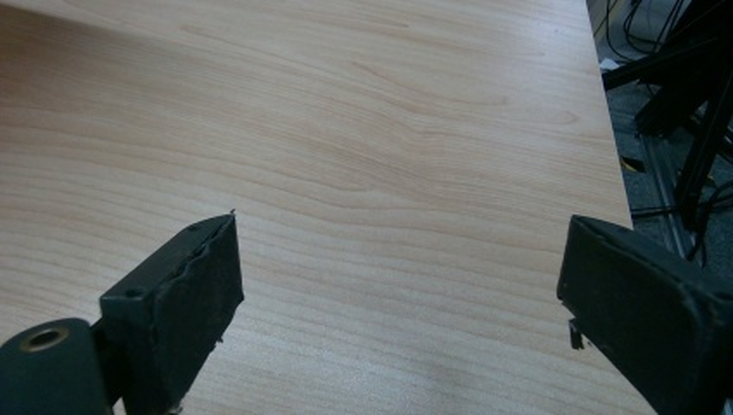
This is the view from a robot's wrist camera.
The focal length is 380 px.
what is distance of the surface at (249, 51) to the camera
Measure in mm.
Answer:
The camera is 239 mm from the surface at (249, 51).
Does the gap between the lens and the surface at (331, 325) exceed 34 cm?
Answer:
No
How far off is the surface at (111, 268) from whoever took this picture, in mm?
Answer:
That's 148 mm.
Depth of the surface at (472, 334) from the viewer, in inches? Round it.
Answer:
I'd estimate 6 in.
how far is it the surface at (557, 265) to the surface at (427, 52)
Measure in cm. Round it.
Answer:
That's roughly 16 cm.
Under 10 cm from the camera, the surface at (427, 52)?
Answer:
No
